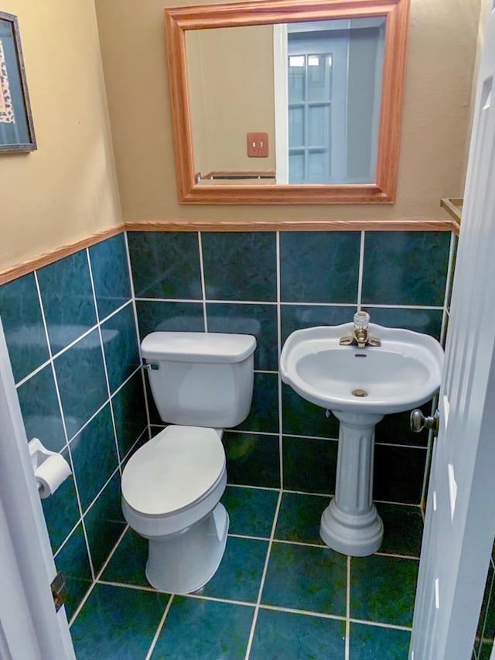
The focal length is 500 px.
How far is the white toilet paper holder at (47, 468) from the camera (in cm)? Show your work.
Edges: (34, 438), (49, 496)
True size ≈ 16.6 cm
Size in the image = sqrt((49 - 34)^2 + (496 - 438)^2) = 60 px
Distance from the camera = focal length * true size / size in the image = 500 * 16.6 / 60 = 138.3 cm
